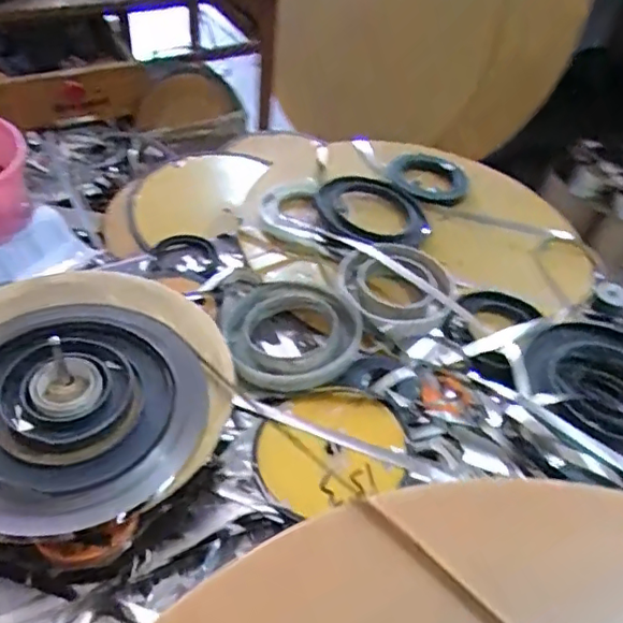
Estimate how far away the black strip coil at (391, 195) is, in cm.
85.6
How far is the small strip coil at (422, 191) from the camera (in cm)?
94.9
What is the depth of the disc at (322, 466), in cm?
59.2
